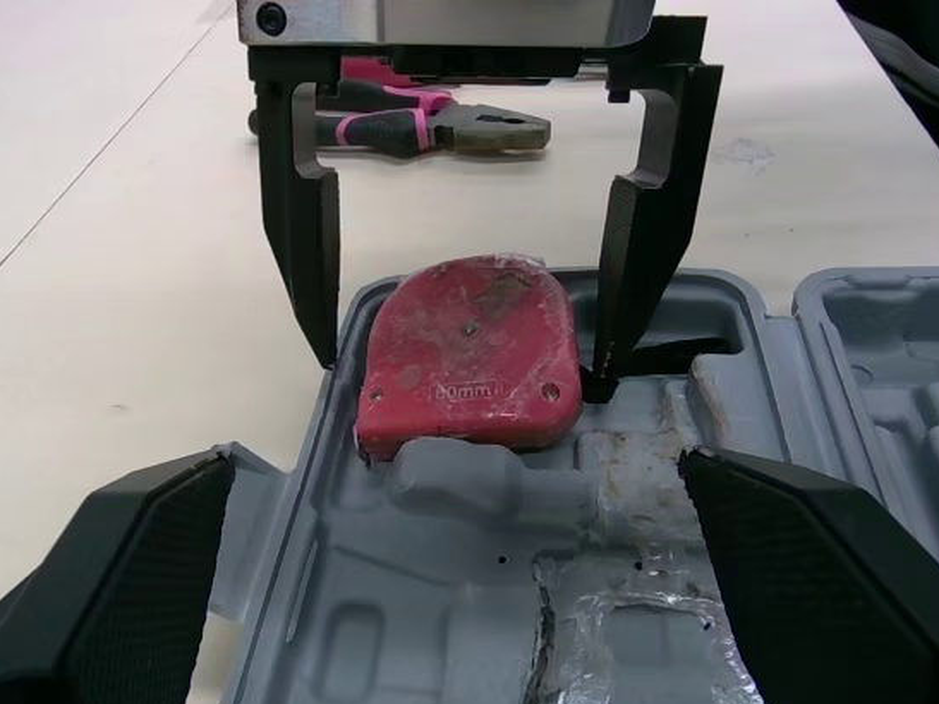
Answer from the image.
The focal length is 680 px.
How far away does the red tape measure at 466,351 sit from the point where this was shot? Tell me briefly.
The estimated depth of the red tape measure at 466,351 from the camera is 18.0 cm.
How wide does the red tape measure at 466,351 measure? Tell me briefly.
The real-world width of the red tape measure at 466,351 is close to 5.8 cm.
